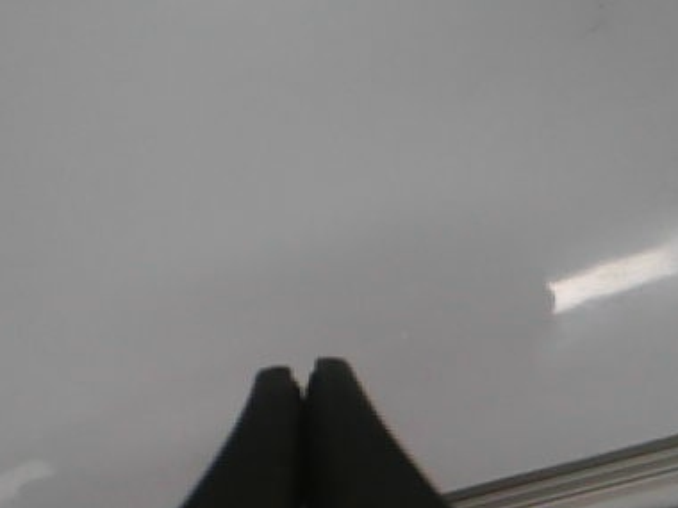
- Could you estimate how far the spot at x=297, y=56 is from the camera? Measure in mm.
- 251 millimetres
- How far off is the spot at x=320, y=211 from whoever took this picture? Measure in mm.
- 249 millimetres
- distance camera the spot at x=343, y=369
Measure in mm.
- 114 millimetres
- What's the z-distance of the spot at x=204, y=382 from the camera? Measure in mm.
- 254 millimetres
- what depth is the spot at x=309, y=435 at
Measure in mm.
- 95 millimetres
